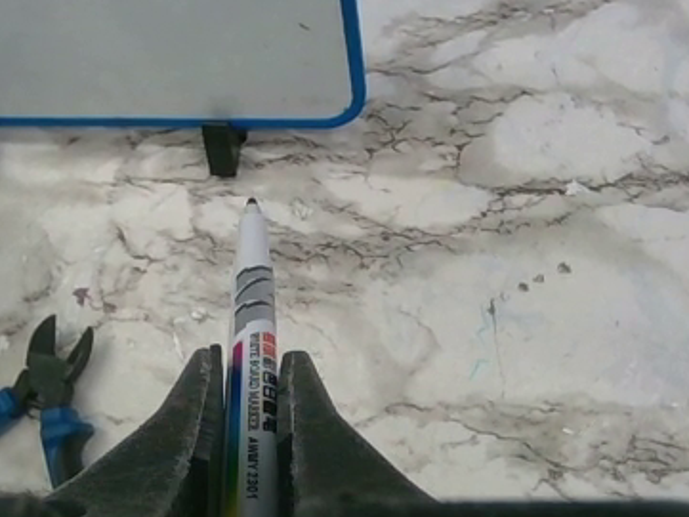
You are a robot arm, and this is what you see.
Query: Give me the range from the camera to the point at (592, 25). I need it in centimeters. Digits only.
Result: 36.2
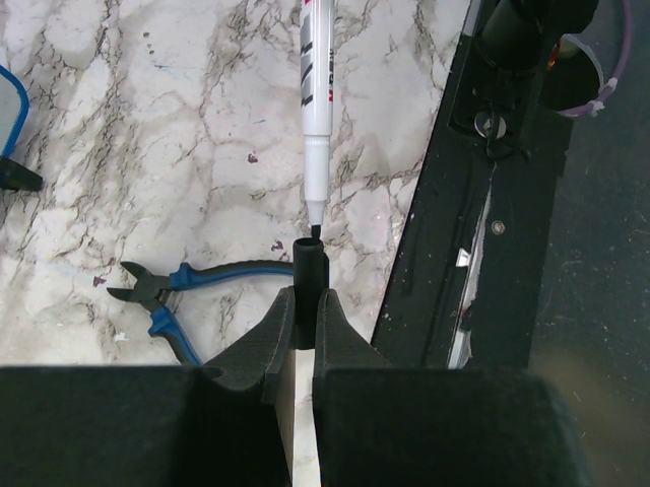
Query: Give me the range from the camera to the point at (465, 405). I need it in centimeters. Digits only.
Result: 3.2
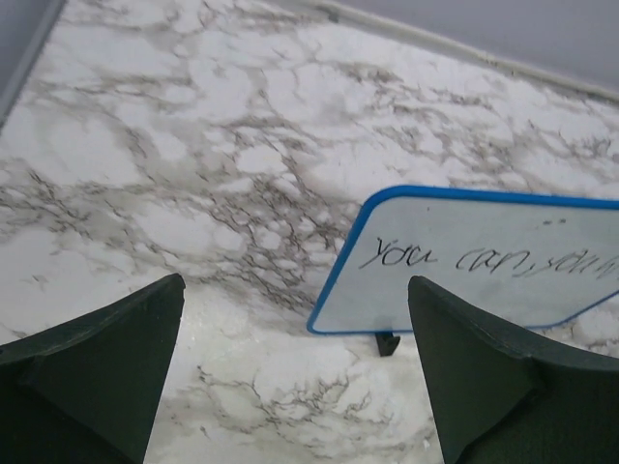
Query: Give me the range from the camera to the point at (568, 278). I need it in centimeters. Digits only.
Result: 32.8
